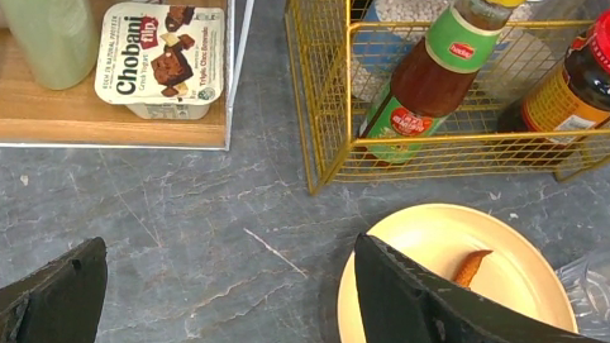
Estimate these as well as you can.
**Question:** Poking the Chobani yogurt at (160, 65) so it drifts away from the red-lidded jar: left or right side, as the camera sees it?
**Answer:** right

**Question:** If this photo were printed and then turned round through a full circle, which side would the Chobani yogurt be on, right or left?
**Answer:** left

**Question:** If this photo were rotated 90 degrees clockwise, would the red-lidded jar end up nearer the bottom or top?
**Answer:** bottom

